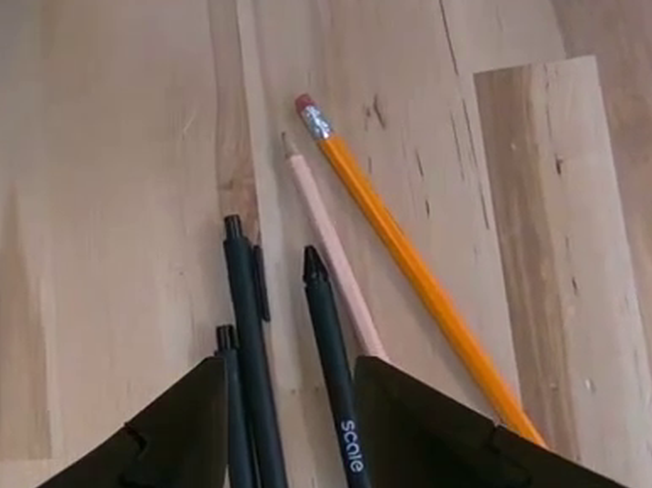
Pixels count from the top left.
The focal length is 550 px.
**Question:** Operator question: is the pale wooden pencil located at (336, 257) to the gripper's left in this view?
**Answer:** no

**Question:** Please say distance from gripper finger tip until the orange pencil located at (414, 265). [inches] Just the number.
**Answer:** 4.4

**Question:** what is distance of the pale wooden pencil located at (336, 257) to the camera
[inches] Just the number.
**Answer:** 8.2

